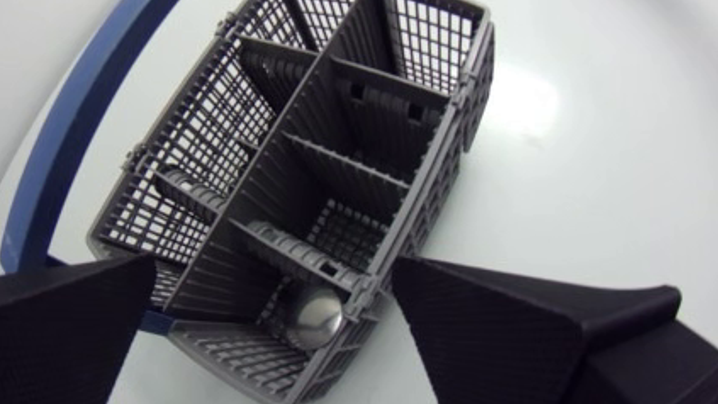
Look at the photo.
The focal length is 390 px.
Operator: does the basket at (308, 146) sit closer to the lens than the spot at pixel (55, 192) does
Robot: No.
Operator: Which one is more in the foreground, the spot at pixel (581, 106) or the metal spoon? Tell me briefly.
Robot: Closer: the metal spoon
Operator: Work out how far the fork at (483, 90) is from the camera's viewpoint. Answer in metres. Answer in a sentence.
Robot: This image doesn't seem to have a fork in it.
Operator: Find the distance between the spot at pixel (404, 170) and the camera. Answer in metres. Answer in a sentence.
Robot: Its depth is about 0.271 metres.
